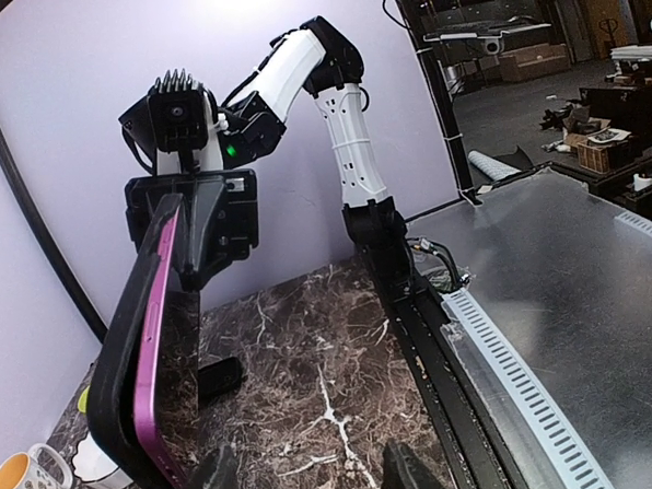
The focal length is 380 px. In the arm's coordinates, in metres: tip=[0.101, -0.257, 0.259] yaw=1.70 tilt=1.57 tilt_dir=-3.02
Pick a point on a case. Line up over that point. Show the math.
Case: at (121, 367)
Going straight down, the gripper lands: below the picture
Error right in the picture ≈ -0.050 m
Error up in the picture ≈ 0.023 m
Picture right, in the arm's axes = (cos(yaw), sin(yaw)) = (cos(1.70), sin(1.70)) = (-0.129, 0.992)
Picture up, in the arm's axes = (-sin(yaw), cos(yaw)) = (-0.992, -0.129)
Move = error right · picture right + error up · picture up = -0.050 · (-0.129, 0.992) + 0.023 · (-0.992, -0.129) = (-0.016, -0.053) m
New position = tip + move = (0.101, -0.257) + (-0.016, -0.053) = (0.085, -0.310) m
Length of the move = √((-0.016)² + (-0.053)²) = 0.055 m
Lined up to begin with (within 0.02 m)? 0.055 ≥ 0.02, so no
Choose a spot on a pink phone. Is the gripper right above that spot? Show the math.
Pink phone: at (155, 350)
Going straight down, the gripper lands: below the picture
Error right in the picture ≈ -0.042 m
Error up in the picture ≈ 0.033 m
Picture right, in the arm's axes = (cos(yaw), sin(yaw)) = (cos(1.70), sin(1.70)) = (-0.129, 0.992)
Picture up, in the arm's axes = (-sin(yaw), cos(yaw)) = (-0.992, -0.129)
Move = error right · picture right + error up · picture up = -0.042 · (-0.129, 0.992) + 0.033 · (-0.992, -0.129) = (-0.027, -0.046) m
New position = tip + move = (0.101, -0.257) + (-0.027, -0.046) = (0.074, -0.303) m
Length of the move = √((-0.027)² + (-0.046)²) = 0.053 m
Lined up (within 0.02 m)? 0.053 ≥ 0.02, so no
